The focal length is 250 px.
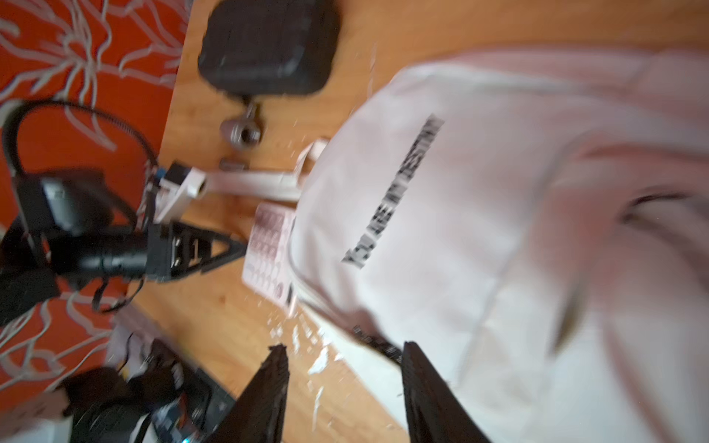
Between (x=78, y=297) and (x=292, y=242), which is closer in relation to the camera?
(x=292, y=242)

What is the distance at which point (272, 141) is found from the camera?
0.412 m

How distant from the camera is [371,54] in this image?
1.105 ft

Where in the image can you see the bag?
[499,229]

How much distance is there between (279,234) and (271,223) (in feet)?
0.076

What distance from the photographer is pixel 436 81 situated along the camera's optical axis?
261 mm

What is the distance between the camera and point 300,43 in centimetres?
31.6

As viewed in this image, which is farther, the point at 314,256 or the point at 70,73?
the point at 70,73

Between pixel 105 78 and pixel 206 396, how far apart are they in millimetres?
649

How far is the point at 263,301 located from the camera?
0.379m

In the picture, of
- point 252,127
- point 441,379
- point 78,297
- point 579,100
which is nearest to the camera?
point 441,379

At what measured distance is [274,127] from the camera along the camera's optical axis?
41.3 centimetres

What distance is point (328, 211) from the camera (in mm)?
269

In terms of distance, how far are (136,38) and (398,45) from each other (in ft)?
2.088

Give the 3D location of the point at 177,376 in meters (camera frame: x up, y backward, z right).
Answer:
(-0.271, -0.443, -0.301)

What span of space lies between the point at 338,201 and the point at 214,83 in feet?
1.059

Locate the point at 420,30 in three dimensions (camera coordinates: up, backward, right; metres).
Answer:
(0.211, -0.305, 0.092)

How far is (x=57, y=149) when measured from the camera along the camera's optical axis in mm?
502
